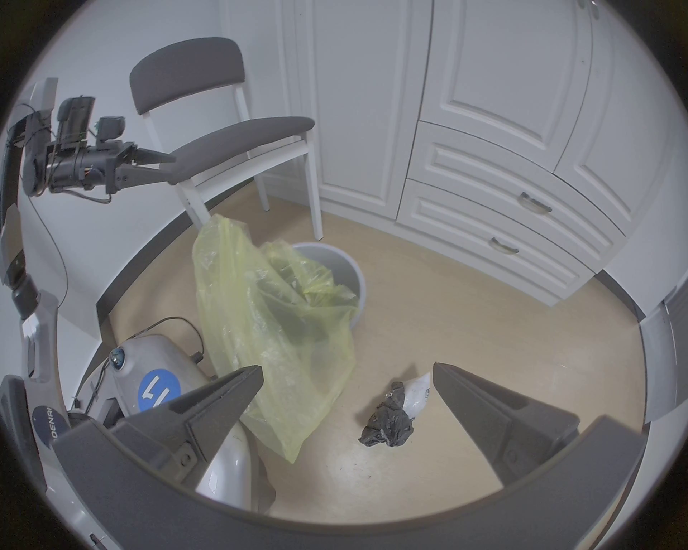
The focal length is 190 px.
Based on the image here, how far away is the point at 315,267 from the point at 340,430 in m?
0.40

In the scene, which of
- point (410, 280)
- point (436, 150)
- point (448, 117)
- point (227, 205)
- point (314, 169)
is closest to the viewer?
point (448, 117)

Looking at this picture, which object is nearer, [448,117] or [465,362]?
[448,117]

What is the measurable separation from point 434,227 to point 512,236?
27.1 centimetres

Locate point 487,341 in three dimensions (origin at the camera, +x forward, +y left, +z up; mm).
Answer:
(486, -462, -214)

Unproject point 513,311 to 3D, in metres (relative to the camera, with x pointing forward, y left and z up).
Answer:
(0.540, -0.636, -0.136)

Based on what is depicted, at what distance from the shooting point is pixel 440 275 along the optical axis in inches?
25.21

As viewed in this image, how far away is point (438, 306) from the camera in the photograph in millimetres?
568

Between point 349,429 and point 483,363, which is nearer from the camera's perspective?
point 349,429

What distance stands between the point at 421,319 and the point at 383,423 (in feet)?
1.07

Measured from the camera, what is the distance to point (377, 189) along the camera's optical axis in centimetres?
62.8

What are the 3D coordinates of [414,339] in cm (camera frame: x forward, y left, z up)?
(50.6, -20.6, -18.9)

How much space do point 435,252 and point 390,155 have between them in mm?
412

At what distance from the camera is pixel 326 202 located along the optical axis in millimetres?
809

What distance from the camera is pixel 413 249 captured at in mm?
717

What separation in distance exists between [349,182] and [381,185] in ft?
0.42

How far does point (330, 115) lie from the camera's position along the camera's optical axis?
1.607 feet

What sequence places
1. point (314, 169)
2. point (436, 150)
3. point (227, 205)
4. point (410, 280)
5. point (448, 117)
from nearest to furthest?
point (448, 117) → point (436, 150) → point (314, 169) → point (410, 280) → point (227, 205)

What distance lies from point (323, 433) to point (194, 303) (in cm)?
60.6

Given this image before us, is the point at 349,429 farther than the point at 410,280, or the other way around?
the point at 410,280

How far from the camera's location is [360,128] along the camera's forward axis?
48.6 cm

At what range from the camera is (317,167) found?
674 mm

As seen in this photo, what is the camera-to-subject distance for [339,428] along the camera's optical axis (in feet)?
1.22
